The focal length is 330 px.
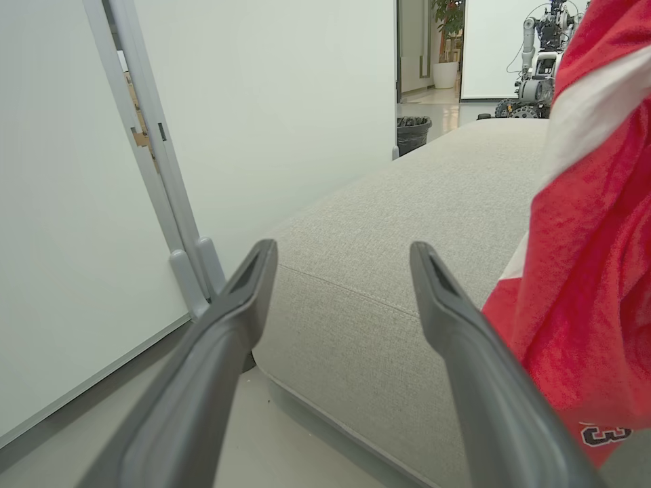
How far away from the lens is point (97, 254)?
61.2 centimetres

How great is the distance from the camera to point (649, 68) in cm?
11.5

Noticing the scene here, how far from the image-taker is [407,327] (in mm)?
343

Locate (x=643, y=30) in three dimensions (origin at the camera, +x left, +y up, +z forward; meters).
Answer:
(-0.119, 0.080, 0.112)

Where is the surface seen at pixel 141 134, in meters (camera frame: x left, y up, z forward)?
(0.348, 0.208, 0.627)

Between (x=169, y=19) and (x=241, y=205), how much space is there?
409 mm

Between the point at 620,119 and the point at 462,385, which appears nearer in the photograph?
the point at 462,385

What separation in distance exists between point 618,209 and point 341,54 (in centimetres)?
104.0

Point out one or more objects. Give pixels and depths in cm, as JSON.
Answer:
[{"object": "seat", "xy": [388, 224], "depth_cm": 46.2}, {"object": "hanging garment", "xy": [645, 238], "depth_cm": 13.4}]

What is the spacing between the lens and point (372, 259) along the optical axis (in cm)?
40.8

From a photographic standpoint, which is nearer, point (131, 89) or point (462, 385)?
point (462, 385)

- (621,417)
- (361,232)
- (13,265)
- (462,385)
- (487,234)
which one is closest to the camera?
(462,385)

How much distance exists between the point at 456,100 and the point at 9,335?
4511 millimetres

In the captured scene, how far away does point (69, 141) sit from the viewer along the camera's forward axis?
0.541 m

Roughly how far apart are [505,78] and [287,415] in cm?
394.8

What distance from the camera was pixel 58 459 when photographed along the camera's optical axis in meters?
0.585

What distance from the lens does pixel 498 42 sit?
3.264 meters

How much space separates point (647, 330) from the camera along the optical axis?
0.146m
